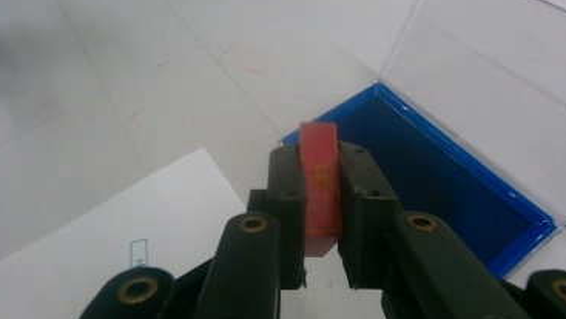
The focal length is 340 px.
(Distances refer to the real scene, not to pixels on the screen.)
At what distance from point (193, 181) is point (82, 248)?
0.076m

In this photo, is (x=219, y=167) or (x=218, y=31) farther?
(x=218, y=31)

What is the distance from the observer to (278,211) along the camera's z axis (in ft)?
0.255

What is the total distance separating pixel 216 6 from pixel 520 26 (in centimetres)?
25.9

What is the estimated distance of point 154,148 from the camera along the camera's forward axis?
24.1 cm

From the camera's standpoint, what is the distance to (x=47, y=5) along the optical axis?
0.358m

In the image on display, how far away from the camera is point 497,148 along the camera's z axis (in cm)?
21.4

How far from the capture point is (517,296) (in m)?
0.061

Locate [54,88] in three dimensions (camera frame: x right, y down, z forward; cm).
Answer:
(-19.6, -6.1, 28.6)

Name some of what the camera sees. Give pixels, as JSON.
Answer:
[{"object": "clear lid", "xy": [515, 83]}]

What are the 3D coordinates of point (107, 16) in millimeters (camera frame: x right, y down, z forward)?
(-179, -146, 337)

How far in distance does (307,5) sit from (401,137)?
0.180m

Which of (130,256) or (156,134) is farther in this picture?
(156,134)

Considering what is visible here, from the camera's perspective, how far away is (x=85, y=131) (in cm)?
25.7

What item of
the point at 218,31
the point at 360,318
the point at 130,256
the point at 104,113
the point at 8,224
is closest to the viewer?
the point at 360,318

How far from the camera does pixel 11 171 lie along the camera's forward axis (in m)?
0.242

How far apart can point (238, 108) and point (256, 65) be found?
4.8 centimetres

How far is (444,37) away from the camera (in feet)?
0.812
